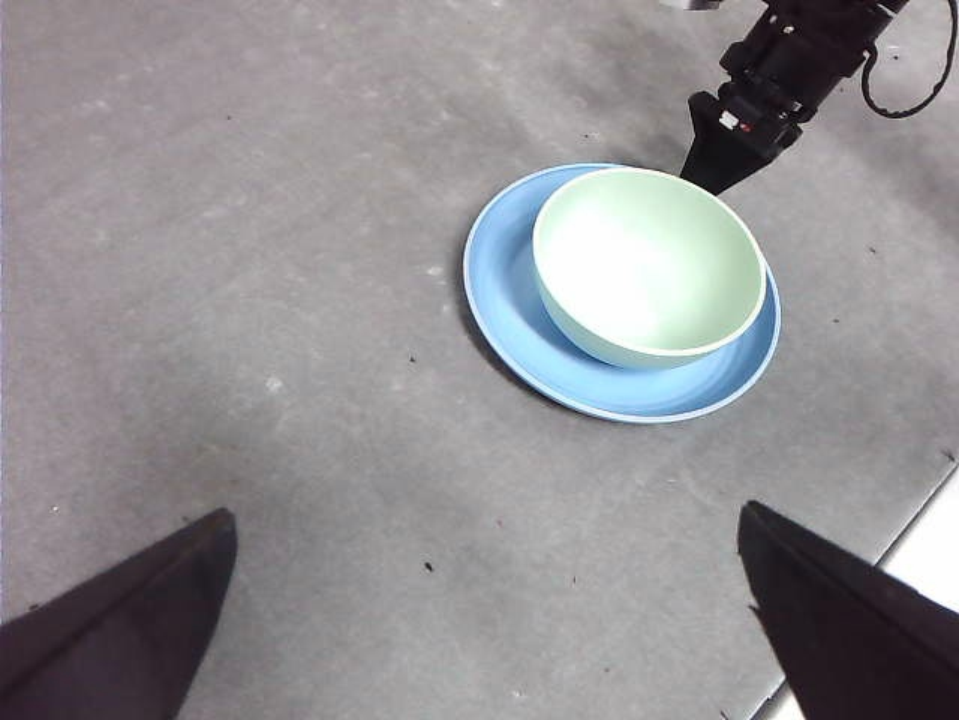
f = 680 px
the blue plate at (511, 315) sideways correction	right: 0.5 in
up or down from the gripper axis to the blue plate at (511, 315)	down
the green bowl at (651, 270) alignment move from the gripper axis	right: 4.2 in, then down: 1.2 in
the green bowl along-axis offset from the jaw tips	13.5 in
